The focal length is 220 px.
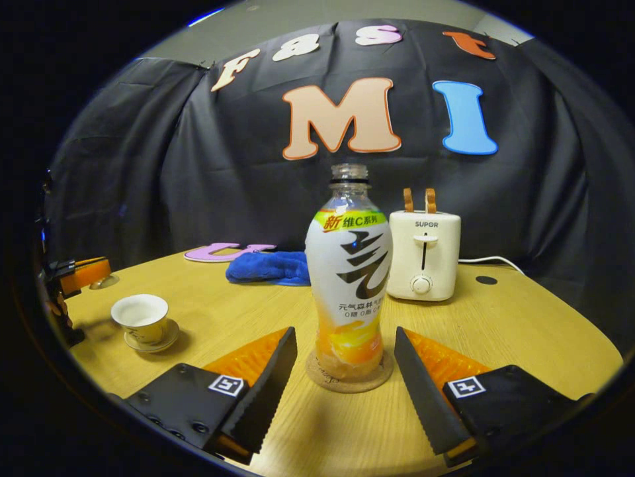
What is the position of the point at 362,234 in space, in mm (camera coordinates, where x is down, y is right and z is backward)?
(-2, 26, -119)

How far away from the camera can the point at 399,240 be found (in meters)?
0.336

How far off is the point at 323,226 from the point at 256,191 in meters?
0.746

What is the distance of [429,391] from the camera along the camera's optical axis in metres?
0.059

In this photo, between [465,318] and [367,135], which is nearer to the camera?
[465,318]

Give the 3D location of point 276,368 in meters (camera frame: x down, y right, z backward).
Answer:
(0.079, -0.025, -0.094)

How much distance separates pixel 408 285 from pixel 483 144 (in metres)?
0.525

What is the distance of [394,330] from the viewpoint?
0.844ft

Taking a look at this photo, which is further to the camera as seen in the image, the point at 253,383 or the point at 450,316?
the point at 450,316

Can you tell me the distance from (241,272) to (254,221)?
0.412m

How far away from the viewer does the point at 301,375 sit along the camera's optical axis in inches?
7.09

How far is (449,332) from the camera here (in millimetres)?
227

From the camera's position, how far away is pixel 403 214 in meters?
0.330

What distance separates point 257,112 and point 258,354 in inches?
37.38

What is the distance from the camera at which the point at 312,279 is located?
0.144 metres

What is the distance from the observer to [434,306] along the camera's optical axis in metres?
0.313

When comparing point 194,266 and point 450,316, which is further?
point 194,266
